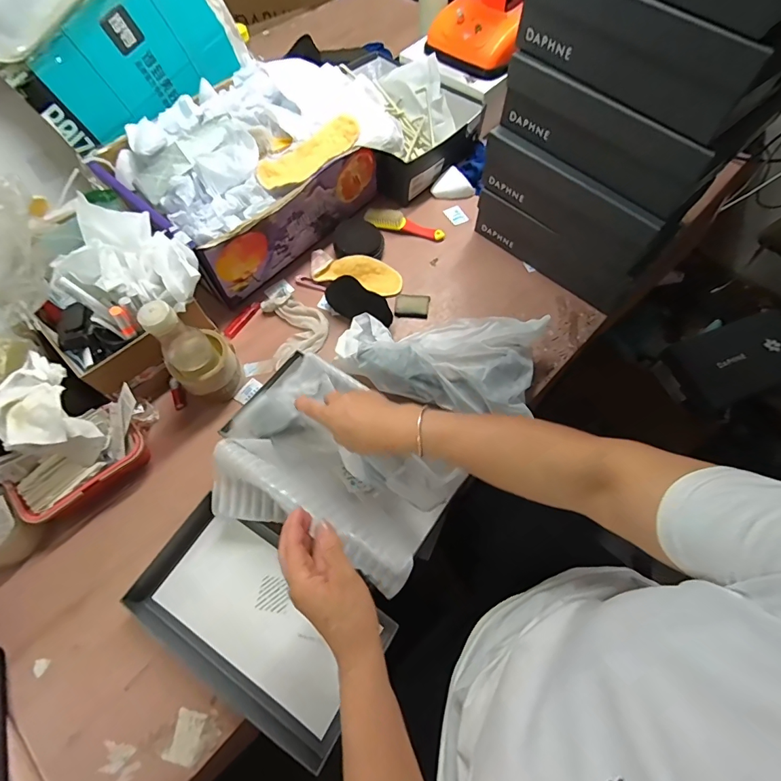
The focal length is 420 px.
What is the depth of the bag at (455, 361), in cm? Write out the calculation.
Edge pixels: (336, 365), (534, 365)
Real span ≈ 30.5 cm
Apparent span = 534 − 336 = 198 px
Distance = focal length × real span / apparent span = 420 × 30.5 / 198 = 64.7 cm
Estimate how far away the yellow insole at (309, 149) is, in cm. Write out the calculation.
Edge pixels: (260, 184), (359, 126)
Real span ≈ 18.9 cm
Apparent span = √((359 − 260)² + (184 − 126)²) = 115 px
Distance = focal length × real span / apparent span = 420 × 18.9 / 115 = 69.0 cm
